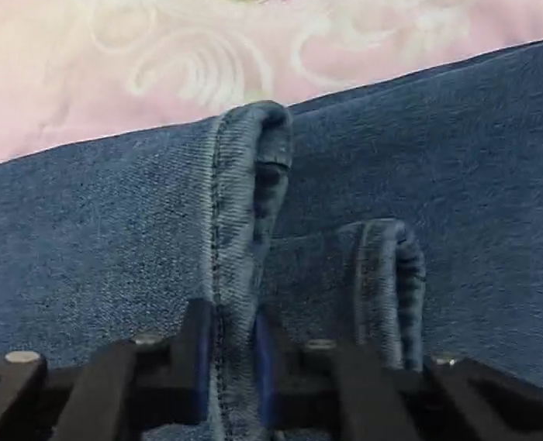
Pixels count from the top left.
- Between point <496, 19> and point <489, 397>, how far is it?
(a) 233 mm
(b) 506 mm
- a
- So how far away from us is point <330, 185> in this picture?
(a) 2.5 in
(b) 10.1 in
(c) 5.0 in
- b
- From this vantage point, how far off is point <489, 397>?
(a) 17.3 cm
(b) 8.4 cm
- b
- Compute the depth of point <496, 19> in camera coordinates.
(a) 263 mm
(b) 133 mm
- a
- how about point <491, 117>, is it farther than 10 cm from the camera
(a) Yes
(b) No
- a
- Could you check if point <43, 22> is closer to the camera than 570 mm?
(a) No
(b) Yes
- b
